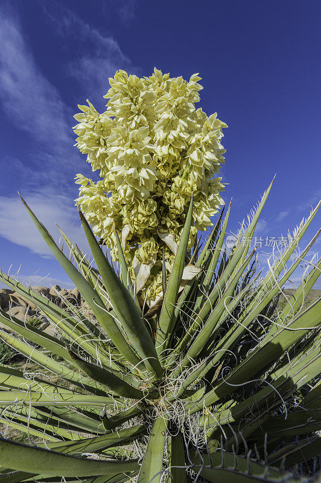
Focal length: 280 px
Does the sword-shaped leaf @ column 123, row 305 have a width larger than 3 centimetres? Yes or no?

Yes

